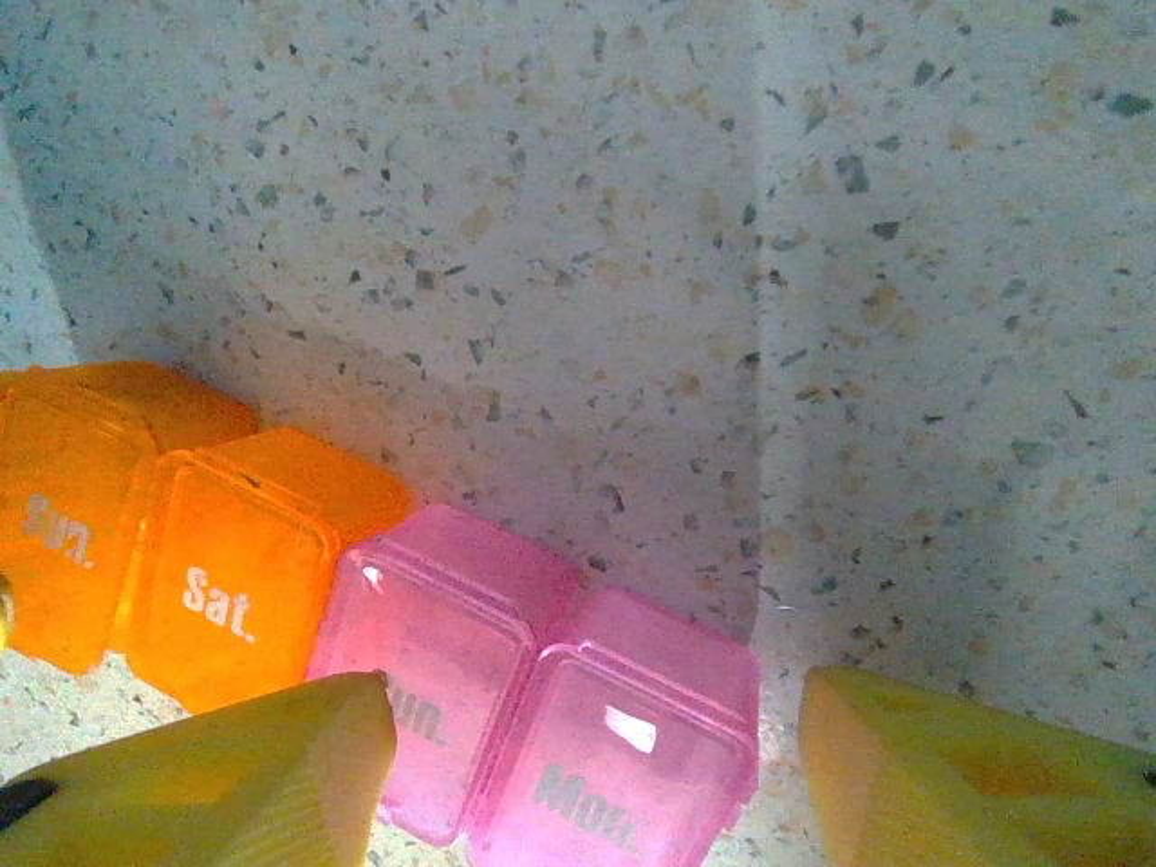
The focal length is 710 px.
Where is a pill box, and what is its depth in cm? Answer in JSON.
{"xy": [443, 604], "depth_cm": 8.7}
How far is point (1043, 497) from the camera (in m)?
0.086
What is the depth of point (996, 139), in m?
0.079
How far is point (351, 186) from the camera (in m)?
0.103
